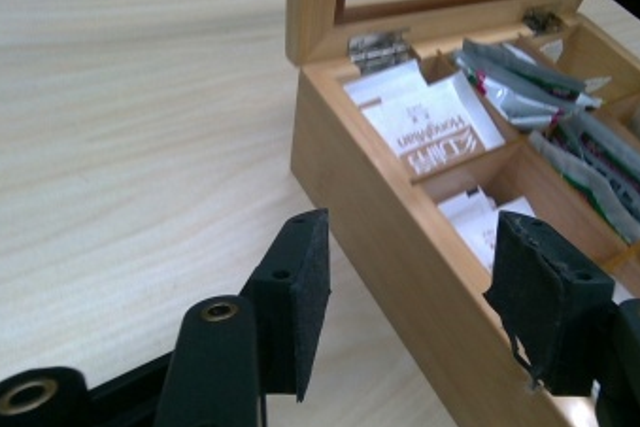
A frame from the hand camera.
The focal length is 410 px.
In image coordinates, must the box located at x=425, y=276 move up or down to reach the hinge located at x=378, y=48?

Up

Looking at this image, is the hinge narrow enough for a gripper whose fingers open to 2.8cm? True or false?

True

